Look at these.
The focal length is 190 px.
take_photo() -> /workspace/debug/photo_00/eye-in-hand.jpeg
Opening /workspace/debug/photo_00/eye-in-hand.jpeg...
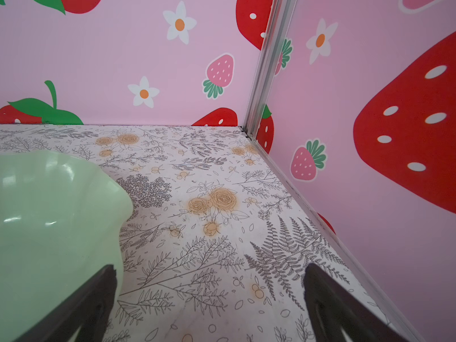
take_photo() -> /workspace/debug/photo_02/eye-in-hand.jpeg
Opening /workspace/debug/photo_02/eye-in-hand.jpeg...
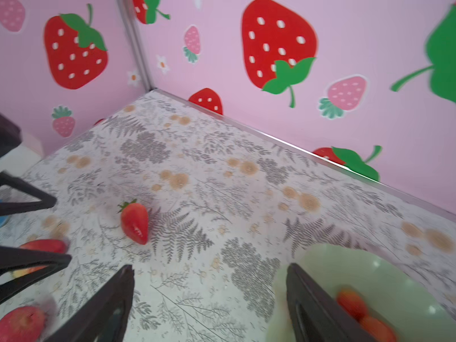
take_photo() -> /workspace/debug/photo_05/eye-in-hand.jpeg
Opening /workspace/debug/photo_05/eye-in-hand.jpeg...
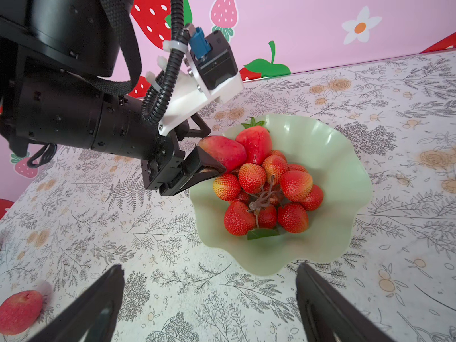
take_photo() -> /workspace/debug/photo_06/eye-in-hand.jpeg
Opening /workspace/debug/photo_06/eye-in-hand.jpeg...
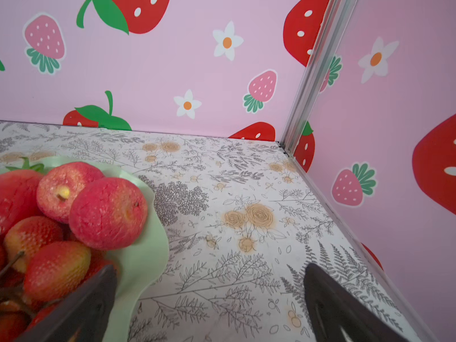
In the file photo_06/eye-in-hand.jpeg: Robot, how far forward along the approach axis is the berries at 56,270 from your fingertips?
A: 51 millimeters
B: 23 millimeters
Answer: B
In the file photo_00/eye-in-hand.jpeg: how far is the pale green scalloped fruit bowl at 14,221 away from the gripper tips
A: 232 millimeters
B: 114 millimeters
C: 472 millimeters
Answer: A
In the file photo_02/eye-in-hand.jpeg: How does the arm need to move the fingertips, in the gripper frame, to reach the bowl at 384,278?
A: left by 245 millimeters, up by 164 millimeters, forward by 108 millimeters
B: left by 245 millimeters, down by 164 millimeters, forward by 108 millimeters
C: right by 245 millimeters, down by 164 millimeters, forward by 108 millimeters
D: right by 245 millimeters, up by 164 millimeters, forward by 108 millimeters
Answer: C
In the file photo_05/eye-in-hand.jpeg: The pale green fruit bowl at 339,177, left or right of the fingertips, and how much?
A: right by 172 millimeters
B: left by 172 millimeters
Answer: A
